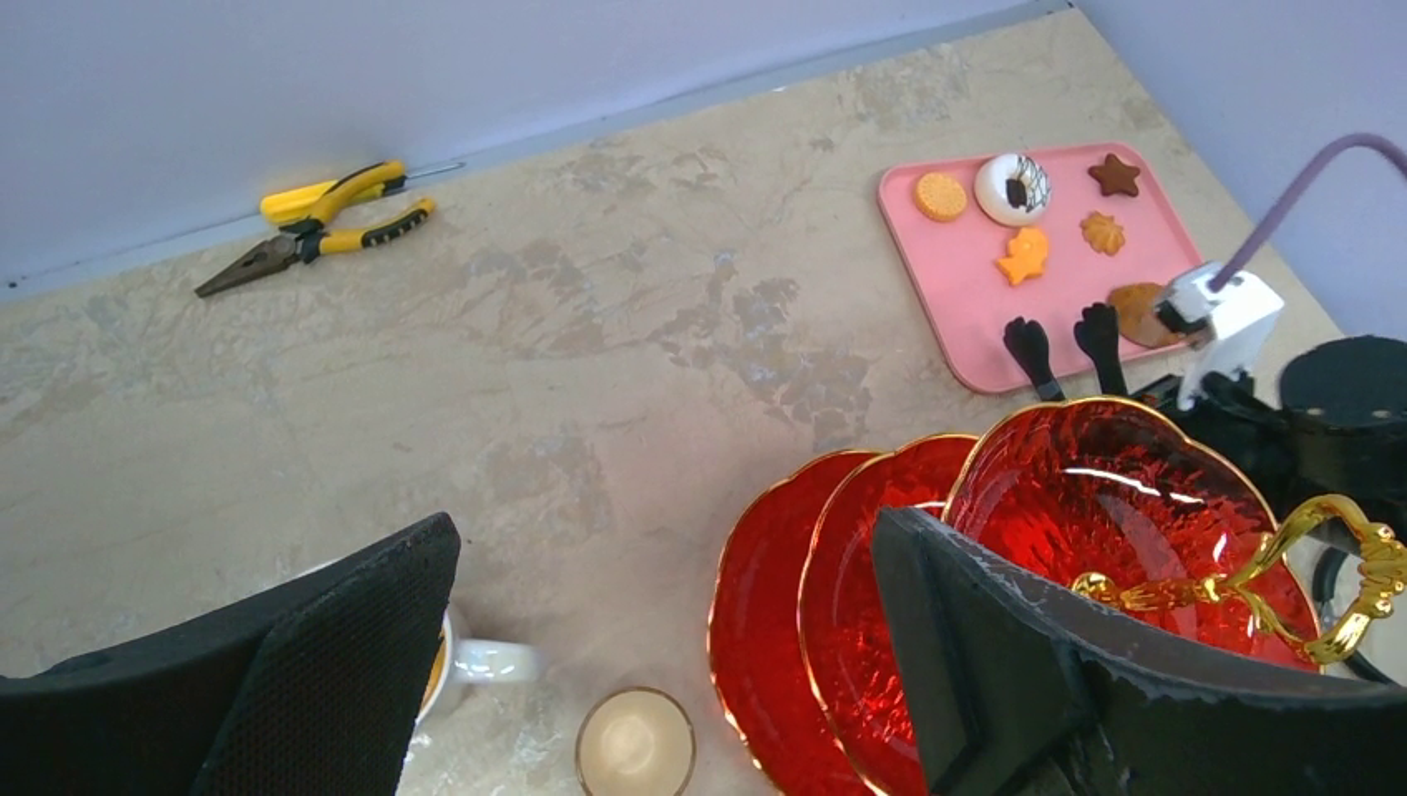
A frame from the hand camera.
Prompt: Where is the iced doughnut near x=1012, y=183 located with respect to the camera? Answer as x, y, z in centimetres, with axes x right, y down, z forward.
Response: (26.3, -19.5, 62.5)

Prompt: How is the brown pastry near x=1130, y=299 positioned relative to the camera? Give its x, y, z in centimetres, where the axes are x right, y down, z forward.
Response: (36.5, -9.3, 62.1)

